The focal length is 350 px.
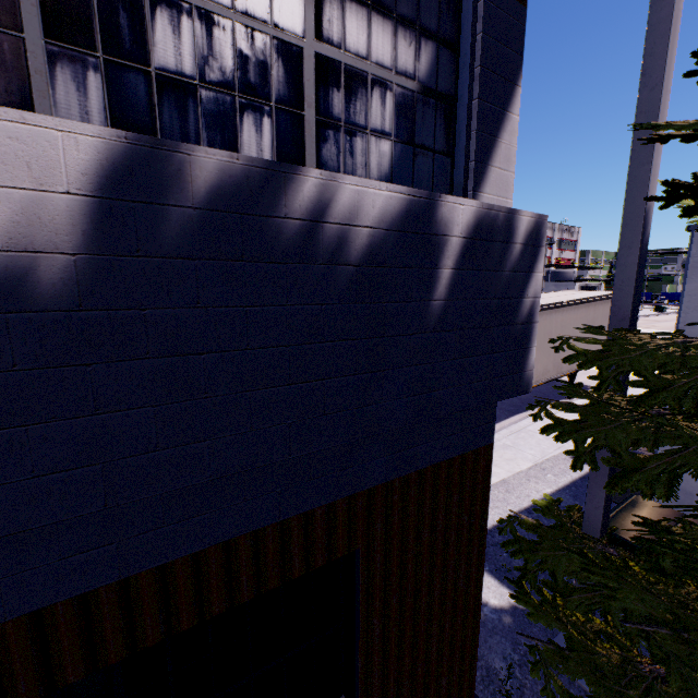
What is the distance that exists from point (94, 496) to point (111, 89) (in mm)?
1754

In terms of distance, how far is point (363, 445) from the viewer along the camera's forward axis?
2422 mm

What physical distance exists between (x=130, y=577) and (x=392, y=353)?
181 centimetres

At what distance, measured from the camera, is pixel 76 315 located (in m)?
1.32

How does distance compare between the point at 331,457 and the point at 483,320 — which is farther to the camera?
the point at 483,320

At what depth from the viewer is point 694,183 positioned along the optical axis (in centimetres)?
174

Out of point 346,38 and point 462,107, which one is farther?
point 462,107

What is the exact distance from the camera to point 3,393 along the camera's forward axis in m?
1.25

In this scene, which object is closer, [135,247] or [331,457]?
[135,247]

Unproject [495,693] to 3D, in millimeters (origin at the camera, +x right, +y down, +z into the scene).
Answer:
(1626, 3815, 3869)

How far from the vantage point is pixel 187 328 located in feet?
5.03

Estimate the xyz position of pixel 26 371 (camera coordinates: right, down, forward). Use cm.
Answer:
(-117, 8, 127)

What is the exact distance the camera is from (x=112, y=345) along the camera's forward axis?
1.40 m

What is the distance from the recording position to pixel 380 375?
2.15m

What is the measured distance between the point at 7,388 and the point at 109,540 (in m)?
0.88

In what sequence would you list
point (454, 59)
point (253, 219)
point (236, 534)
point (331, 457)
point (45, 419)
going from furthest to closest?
point (454, 59)
point (331, 457)
point (236, 534)
point (253, 219)
point (45, 419)

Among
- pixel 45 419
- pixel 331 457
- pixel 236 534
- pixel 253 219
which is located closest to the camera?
pixel 45 419

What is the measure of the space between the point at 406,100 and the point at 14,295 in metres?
2.43

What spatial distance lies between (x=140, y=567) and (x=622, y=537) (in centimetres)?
555

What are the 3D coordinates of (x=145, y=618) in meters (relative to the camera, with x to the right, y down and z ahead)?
(-1.06, 1.40, 1.81)

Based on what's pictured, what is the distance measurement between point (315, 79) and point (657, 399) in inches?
114

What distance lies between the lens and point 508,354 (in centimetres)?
284

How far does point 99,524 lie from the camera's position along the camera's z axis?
164cm
